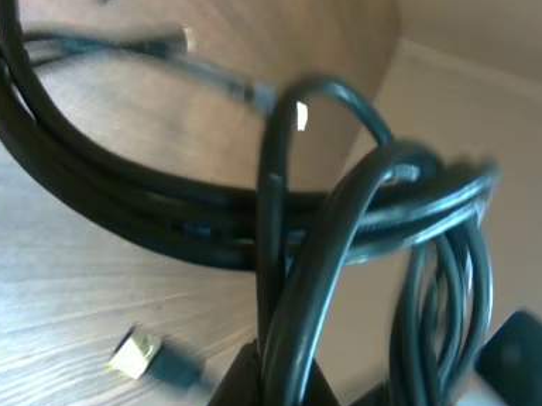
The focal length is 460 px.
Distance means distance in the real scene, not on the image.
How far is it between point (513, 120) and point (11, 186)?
810 mm

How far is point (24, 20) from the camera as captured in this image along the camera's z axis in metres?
0.23

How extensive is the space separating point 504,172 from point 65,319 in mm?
747

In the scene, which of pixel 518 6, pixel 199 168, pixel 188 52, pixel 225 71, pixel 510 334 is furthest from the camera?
pixel 518 6

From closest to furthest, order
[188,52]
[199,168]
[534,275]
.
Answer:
[188,52]
[199,168]
[534,275]

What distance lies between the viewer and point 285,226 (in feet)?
0.28

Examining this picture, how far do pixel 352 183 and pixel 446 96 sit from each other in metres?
0.85

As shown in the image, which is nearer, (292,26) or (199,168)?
(199,168)

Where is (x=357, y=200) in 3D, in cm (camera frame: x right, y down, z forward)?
(1.6, 0.0, 8.6)

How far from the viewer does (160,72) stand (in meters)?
0.34

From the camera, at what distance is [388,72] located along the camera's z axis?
88.8 centimetres

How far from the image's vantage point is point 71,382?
1.318ft

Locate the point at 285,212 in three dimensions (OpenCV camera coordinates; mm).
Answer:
(3, 2, 88)

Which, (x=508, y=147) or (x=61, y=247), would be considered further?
(x=508, y=147)

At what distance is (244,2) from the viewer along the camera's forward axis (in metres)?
0.39

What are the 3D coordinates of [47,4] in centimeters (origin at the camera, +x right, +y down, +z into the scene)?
(-11.6, -10.3, 23.9)

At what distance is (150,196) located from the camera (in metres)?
0.09

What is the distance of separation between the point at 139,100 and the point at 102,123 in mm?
35

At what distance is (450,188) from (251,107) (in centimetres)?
39.0

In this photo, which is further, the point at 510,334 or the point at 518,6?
the point at 518,6

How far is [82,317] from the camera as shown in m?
0.38

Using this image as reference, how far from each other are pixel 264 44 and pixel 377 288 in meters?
0.56

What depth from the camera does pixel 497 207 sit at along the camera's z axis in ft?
2.65
